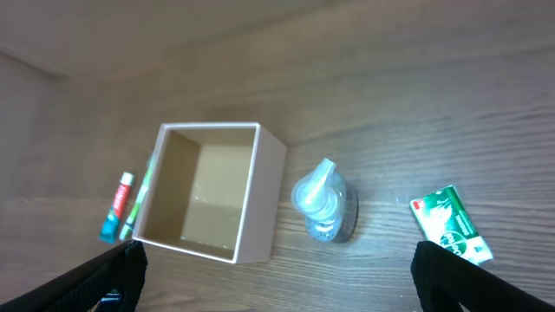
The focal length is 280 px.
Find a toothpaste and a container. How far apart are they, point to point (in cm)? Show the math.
Toothpaste: pixel (108, 232), depth ~ 57.7 cm
Container: pixel (206, 217), depth ~ 49.8 cm
Offset across the image ~ 22.8 cm
Depth offset = 57.7 - 49.8 = 7.9 cm
Distance = sqrt(offset across the image**2 + depth offset**2) = sqrt(22.8**2 + 7.9**2) = 24.1 cm
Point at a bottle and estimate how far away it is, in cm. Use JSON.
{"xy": [323, 198], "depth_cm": 27.5}
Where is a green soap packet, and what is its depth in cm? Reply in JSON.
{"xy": [438, 209], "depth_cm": 33.5}
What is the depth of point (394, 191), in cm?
38.5
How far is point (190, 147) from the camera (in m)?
0.524
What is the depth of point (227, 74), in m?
0.576
